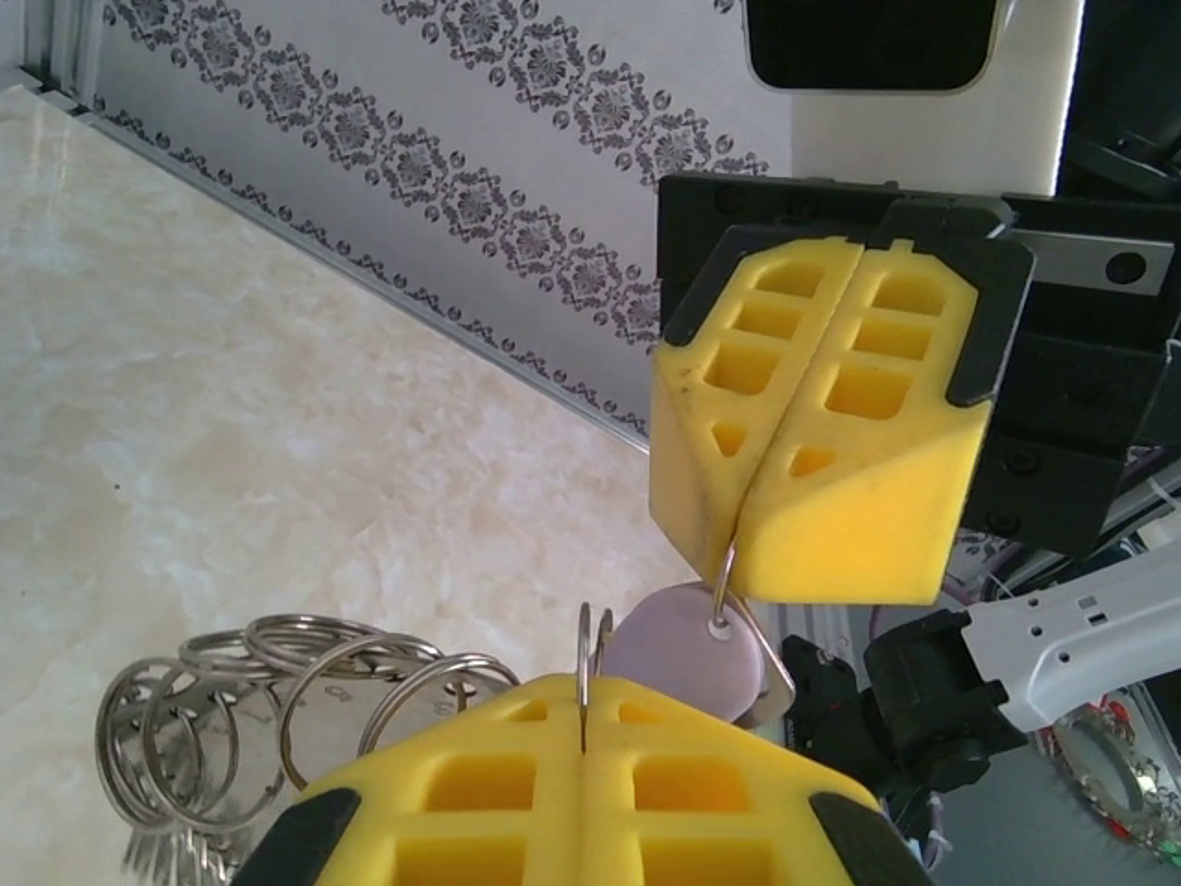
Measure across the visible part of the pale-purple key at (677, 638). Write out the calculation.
Actual size ~ 2.2 cm
Endpoints: (624, 619), (763, 670)
Size in the image = sqrt((763 - 624)**2 + (670 - 619)**2) = 148 px
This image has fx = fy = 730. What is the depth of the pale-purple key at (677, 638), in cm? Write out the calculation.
Depth = focal length * actual size / size in the image = 730 * 2.2 / 148 = 10.9 cm
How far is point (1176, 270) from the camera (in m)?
0.128
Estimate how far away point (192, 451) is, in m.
0.420
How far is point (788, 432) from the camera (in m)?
0.102
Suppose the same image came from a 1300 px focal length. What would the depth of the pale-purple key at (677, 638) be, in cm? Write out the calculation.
Depth = focal length * actual size / size in the image = 1300 * 2.2 / 148 = 19.3 cm
